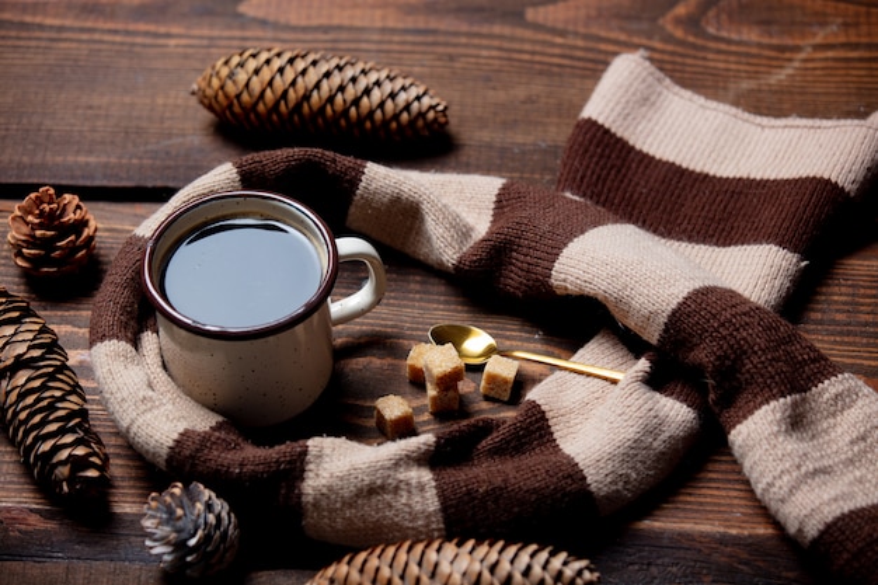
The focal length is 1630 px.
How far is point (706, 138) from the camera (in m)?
0.825
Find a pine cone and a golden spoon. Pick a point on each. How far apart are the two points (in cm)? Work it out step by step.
Pine cone: at (319, 94), depth ≈ 82.3 cm
Golden spoon: at (487, 348), depth ≈ 75.6 cm
Offset in the image plane ≈ 15.1 cm
Depth offset = 82.3 - 75.6 = 6.7 cm
Total distance = √(offset in the image plane² + depth offset²) = √(15.1² + 6.7²) = 16.5 cm
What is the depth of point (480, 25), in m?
0.905
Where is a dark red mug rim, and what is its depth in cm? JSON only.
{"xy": [236, 331], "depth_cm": 66.6}
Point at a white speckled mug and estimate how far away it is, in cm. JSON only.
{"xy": [251, 300], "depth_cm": 69.0}
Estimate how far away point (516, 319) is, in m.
0.772
